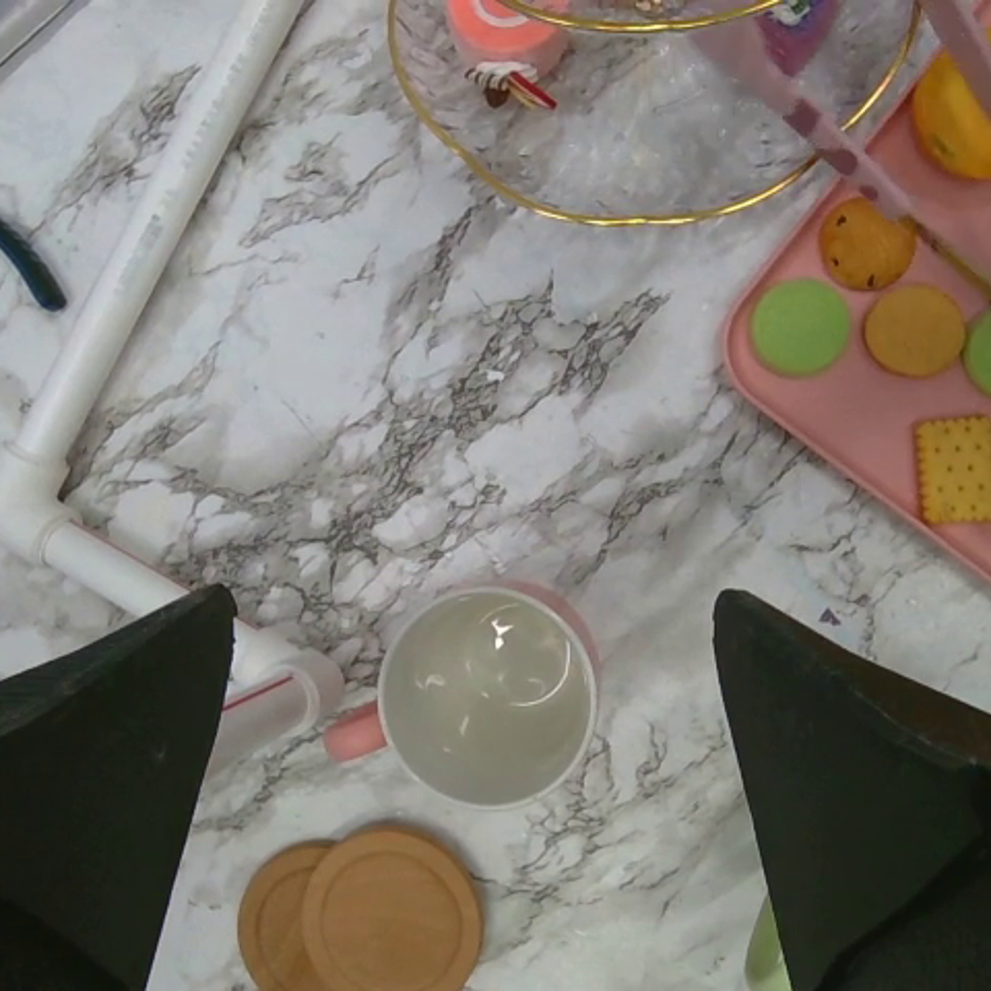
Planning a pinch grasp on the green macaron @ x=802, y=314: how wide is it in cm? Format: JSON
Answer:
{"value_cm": 4.5}
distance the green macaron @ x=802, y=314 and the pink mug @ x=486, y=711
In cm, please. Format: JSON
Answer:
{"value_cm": 23.5}
